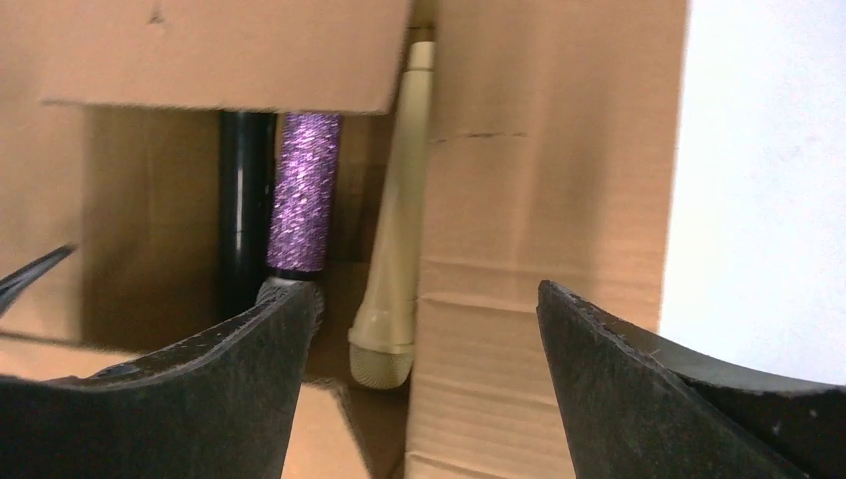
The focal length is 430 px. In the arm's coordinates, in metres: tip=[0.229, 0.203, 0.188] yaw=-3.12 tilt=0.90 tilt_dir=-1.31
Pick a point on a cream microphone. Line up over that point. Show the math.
Cream microphone: at (383, 328)
Where the gripper would land: (454, 277)
Error right in the picture ≈ -0.066 m
Error up in the picture ≈ -0.044 m
Picture right, in the arm's axes = (cos(yaw), sin(yaw)) = (cos(-3.12), sin(-3.12)) = (-1.000, -0.022)
Picture up, in the arm's axes = (-sin(yaw), cos(yaw)) = (0.022, -1.000)
Move = error right × picture right + error up × picture up = -0.066 × (-1.000, -0.022) + (-0.044) × (0.022, -1.000) = (0.065, 0.045) m
New position = tip + move = (0.229, 0.203) + (0.065, 0.045) = (0.294, 0.248) m
Length of the move = √(0.065² + 0.045²) = 0.079 m
Lined up before the move (within 0.02 m)? 0.079 ≥ 0.02, so no
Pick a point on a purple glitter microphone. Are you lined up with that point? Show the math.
Purple glitter microphone: at (306, 169)
Where the gripper would land: (454, 277)
Error right in the picture ≈ -0.125 m
Error up in the picture ≈ 0.065 m
Picture right, in the arm's axes = (cos(yaw), sin(yaw)) = (cos(-3.12), sin(-3.12)) = (-1.000, -0.022)
Picture up, in the arm's axes = (-sin(yaw), cos(yaw)) = (0.022, -1.000)
Move = error right × picture right + error up × picture up = -0.125 × (-1.000, -0.022) + 0.065 × (0.022, -1.000) = (0.126, -0.062) m
New position = tip + move = (0.229, 0.203) + (0.126, -0.062) = (0.355, 0.141) m
Length of the move = √(0.126² + (-0.062)²) = 0.140 m
Lined up (within 0.02 m)? 0.140 ≥ 0.02, so no
